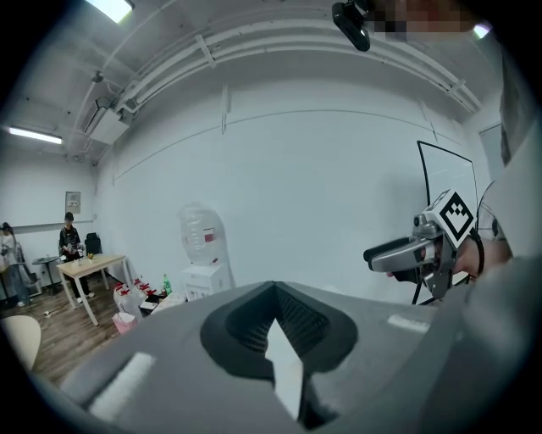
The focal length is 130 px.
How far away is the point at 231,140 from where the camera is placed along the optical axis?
1.037 metres

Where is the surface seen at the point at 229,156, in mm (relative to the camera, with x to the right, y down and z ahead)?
(-380, -547, 1046)

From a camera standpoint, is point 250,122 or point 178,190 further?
point 178,190

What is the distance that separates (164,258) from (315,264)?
1671 millimetres

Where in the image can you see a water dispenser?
(203, 253)

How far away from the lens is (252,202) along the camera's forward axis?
1034 millimetres

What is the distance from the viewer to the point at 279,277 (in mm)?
1032

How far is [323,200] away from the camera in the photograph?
0.951 metres

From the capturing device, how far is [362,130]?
0.864 metres

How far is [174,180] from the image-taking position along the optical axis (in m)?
1.152

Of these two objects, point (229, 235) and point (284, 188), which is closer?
point (284, 188)

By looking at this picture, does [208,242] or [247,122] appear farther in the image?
[247,122]

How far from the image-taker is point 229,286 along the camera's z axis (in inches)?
41.31

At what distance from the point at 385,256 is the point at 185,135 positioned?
5.871 feet

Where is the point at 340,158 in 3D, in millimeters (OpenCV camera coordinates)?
(547, -484, 913)

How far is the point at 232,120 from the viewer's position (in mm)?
1029

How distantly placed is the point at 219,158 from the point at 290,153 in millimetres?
631

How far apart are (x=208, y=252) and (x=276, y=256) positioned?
544mm
